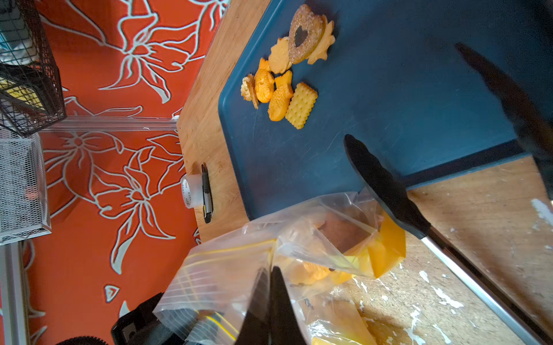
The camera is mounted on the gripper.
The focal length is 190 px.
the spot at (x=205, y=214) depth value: 55 centimeters
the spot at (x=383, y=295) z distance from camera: 21 centimeters
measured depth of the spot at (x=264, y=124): 32 centimeters
